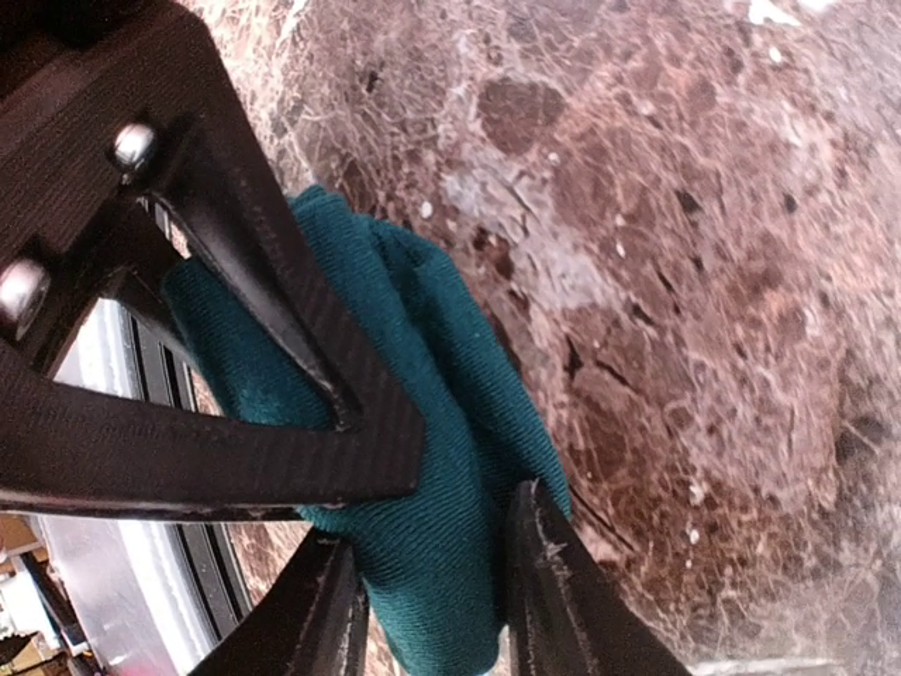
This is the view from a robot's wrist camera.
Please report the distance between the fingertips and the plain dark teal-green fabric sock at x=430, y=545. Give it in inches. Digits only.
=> 0.4
